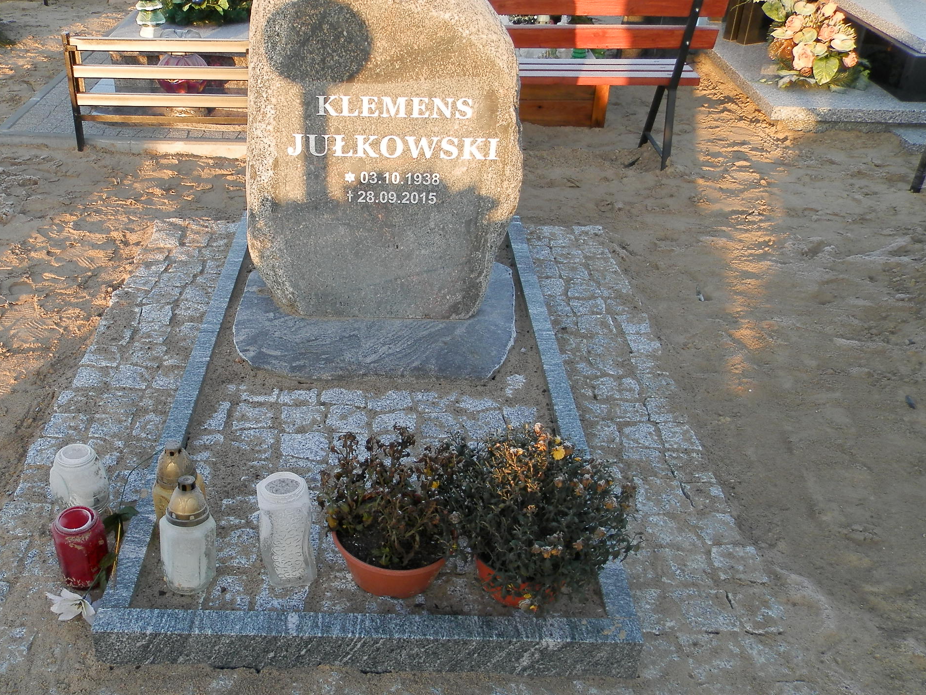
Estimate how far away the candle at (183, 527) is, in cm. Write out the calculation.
Edges: (187, 475), (186, 594)
Real size ≈ 21.0 cm
Size in pixels = √((187 − 186)² + (594 − 475)²) = 119 px
Focal length ≈ 910 px
Distance = focal length × real size ÷ size in pixels = 910 × 21.0 ÷ 119 = 160.6 cm
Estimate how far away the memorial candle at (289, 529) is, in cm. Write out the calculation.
Edges: (280, 471), (290, 587)
Real size ≈ 21.0 cm
Size in pixels = √((290 − 280)² + (587 − 471)²) = 116 px
Distance = focal length × real size ÷ size in pixels = 910 × 21.0 ÷ 116 = 164.7 cm
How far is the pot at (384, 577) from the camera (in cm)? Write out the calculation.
Edges: (331, 537), (444, 564)
Real size ≈ 21.3 cm
Size in pixels = √((444 − 331)² + (564 − 537)²) = 116 px
Distance = focal length × real size ÷ size in pixels = 910 × 21.3 ÷ 116 = 167.1 cm
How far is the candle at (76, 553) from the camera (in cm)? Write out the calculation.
Edges: (68, 507), (88, 588)
Real size ≈ 15.7 cm
Size in pixels = √((88 − 68)² + (588 − 507)²) = 83 px
Distance = focal length × real size ÷ size in pixels = 910 × 15.7 ÷ 83 = 172.1 cm
